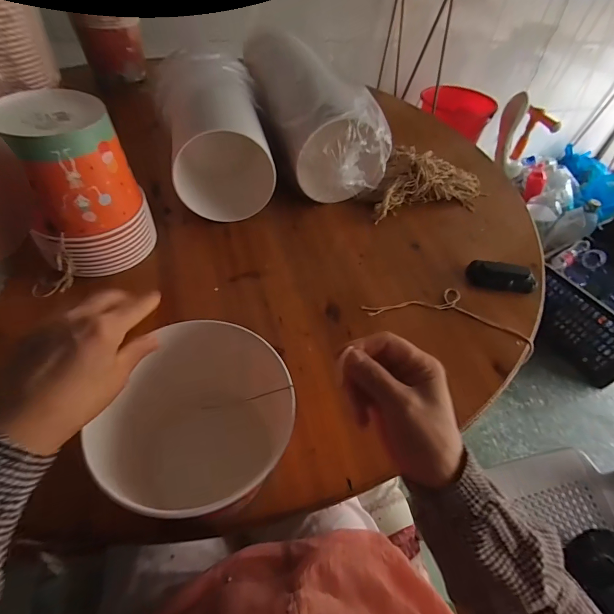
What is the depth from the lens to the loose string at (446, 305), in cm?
55.7
